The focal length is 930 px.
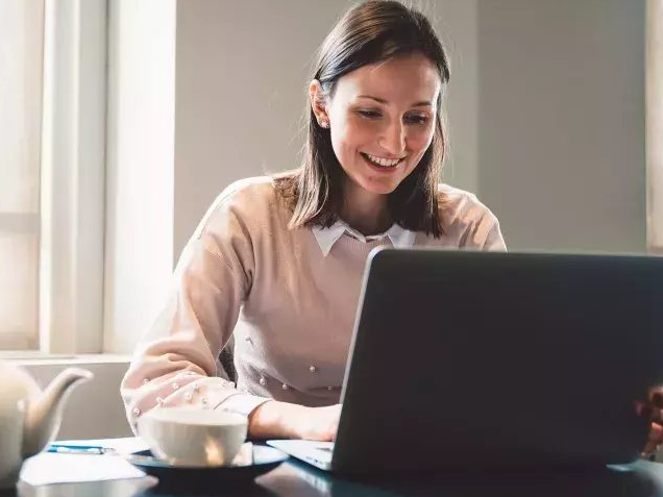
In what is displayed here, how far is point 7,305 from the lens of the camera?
2242 millimetres

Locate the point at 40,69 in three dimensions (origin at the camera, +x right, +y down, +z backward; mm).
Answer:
(-728, -448, -2301)

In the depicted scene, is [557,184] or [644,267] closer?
[644,267]

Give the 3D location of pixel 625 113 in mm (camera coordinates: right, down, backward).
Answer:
(782, -360, -2525)

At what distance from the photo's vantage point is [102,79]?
235cm

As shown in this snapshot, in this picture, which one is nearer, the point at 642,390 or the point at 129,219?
the point at 642,390

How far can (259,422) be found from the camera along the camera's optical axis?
1.22 metres

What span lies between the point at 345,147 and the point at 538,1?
3.77 ft

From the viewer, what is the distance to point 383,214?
1.72 m

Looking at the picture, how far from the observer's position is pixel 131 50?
228 centimetres

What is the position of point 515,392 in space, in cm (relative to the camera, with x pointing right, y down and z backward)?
(18, 14, -95)

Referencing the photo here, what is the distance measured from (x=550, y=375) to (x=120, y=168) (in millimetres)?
1570

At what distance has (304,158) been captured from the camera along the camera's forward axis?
1725 millimetres

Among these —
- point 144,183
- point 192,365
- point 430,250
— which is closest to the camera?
point 430,250

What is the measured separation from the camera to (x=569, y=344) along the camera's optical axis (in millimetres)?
948

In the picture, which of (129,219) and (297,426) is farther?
(129,219)

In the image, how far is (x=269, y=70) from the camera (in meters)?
2.24

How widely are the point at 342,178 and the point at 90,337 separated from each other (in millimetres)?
947

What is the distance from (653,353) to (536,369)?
0.52 feet

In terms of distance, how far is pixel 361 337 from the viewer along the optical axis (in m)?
0.86

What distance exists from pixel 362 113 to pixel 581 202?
1.11m

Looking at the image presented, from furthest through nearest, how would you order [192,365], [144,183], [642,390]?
[144,183] → [192,365] → [642,390]

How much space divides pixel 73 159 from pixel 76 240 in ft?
0.66
